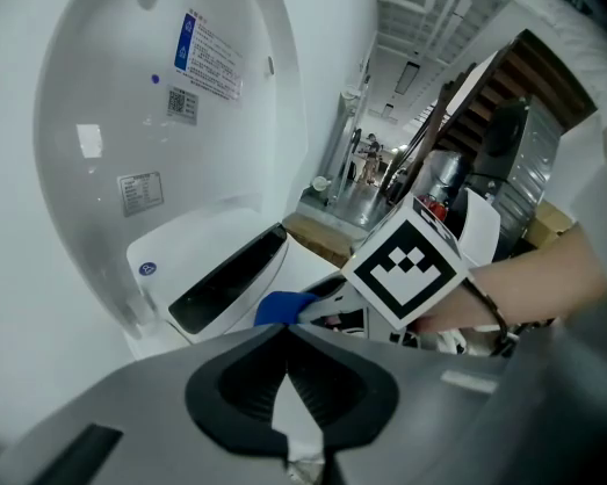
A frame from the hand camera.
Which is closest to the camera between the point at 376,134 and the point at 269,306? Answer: The point at 269,306.
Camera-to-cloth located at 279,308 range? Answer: 18.8 centimeters.
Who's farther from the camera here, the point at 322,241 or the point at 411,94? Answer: The point at 411,94.
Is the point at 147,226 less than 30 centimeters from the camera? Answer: Yes.
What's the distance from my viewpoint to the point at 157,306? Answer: 14.7 centimeters.
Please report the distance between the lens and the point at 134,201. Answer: 12.4 centimeters.
